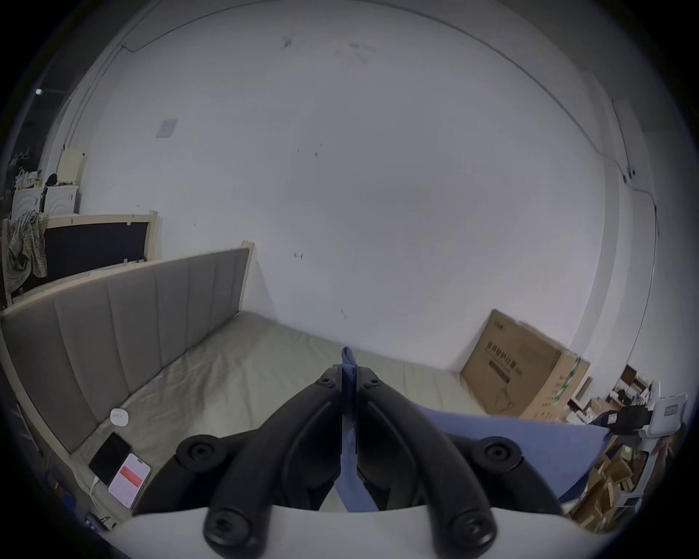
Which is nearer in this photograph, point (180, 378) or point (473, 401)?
point (180, 378)

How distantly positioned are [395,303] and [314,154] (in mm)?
934

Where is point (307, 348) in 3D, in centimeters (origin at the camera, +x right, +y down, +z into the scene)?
(-21.1, 34.0, 98.5)

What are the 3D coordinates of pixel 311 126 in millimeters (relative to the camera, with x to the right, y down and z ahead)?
(-209, -853, 924)

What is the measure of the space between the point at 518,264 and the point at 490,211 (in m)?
0.412

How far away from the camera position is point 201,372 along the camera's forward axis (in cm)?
55.2

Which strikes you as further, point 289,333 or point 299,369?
point 289,333

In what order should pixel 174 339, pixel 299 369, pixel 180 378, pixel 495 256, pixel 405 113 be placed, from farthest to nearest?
pixel 495 256 → pixel 405 113 → pixel 299 369 → pixel 174 339 → pixel 180 378

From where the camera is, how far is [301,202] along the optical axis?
1.020m

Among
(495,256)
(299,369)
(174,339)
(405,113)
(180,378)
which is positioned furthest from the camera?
(495,256)

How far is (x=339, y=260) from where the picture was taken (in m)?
1.085

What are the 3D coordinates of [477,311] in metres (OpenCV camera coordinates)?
(0.807, 0.196, 1.145)

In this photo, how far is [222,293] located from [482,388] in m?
1.506

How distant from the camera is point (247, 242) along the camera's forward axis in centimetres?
104.0

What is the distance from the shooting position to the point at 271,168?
975 millimetres

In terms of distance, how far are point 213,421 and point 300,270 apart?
830mm

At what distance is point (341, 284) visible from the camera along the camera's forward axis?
3.646 ft

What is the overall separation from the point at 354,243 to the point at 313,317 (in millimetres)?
471

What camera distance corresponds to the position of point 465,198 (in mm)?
996

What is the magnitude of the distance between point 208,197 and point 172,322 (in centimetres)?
85.9

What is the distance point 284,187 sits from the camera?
1.000 metres

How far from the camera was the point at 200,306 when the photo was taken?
65.8cm

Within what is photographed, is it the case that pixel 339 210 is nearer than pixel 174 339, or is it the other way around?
pixel 174 339
